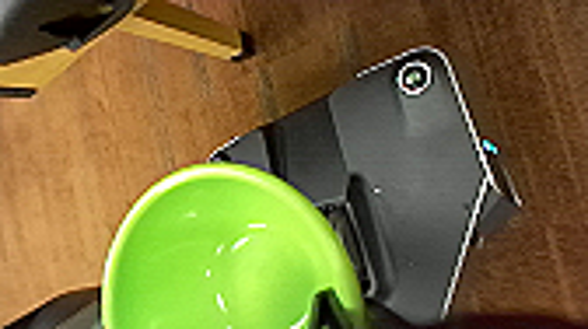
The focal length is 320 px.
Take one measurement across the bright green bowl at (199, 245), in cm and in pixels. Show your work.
True size: about 10.5 cm
Endpoints: (113, 245), (341, 245)
Size in the image = 341 - 113 = 228 px
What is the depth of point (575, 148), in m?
0.65
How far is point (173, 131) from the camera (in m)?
1.37
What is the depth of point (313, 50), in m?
0.96
